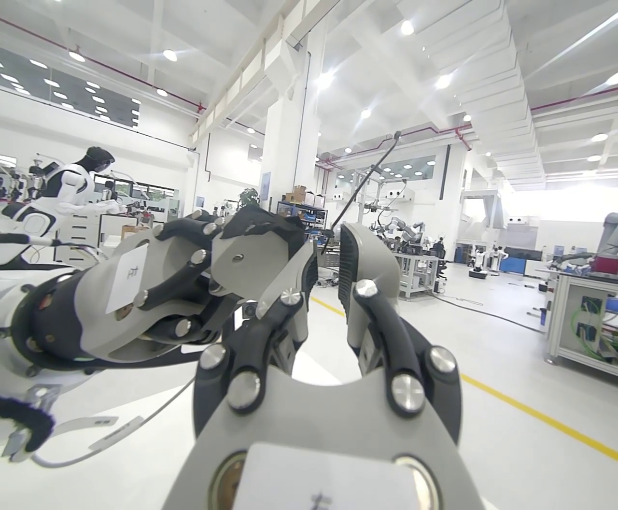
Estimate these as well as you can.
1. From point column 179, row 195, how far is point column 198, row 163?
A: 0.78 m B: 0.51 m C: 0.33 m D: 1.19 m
D
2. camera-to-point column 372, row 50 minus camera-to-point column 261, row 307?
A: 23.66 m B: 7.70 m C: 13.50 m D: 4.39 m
D
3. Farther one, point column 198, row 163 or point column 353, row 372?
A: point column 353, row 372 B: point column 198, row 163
B
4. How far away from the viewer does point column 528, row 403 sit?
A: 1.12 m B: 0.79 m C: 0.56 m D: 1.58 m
D
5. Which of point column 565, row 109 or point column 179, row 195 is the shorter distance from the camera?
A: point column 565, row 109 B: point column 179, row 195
A
